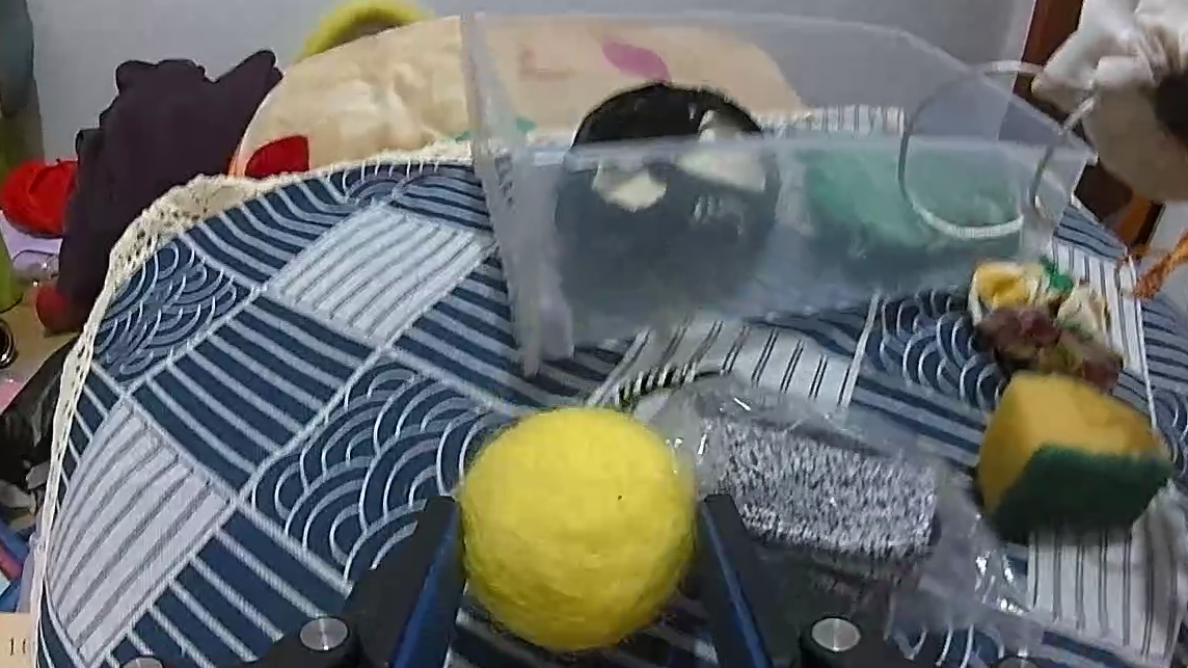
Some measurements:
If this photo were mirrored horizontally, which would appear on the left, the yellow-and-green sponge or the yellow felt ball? the yellow-and-green sponge
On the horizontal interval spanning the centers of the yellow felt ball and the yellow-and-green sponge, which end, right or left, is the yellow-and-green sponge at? right
